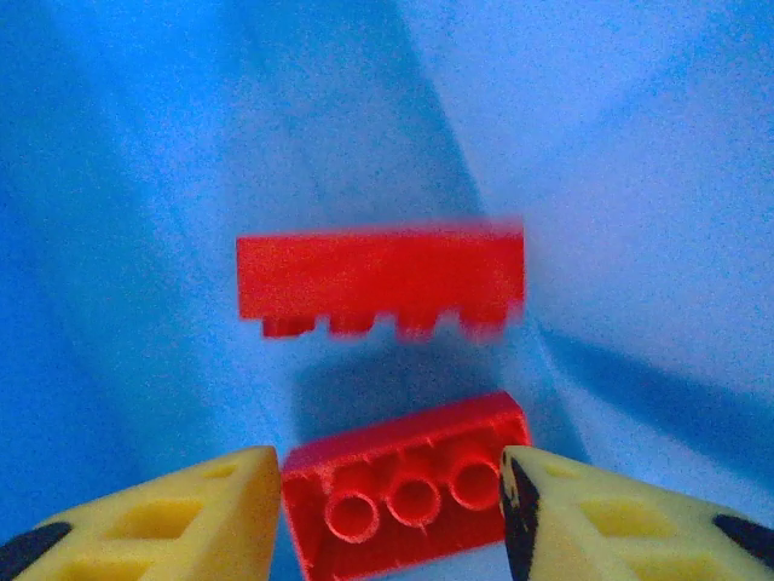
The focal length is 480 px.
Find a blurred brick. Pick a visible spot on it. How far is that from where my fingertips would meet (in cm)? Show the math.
Where the fingertips would meet: at (388, 471), depth ≈ 9.3 cm
Blurred brick: at (381, 285), depth ≈ 10.4 cm
Ahead = object depth - fingertip depth = 10.4 - 9.3 = 1.1 cm
Right of the fingertips ≈ -0.1 cm
Down from the fingertips ≈ -3.7 cm
Distance = √(ahead² + right² + down²) = √(1.1² + (-0.1)² + (-3.7)²) = 3.9 cm
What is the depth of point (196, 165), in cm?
13.5
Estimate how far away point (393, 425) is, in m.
0.130
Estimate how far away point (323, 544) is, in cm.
11.7
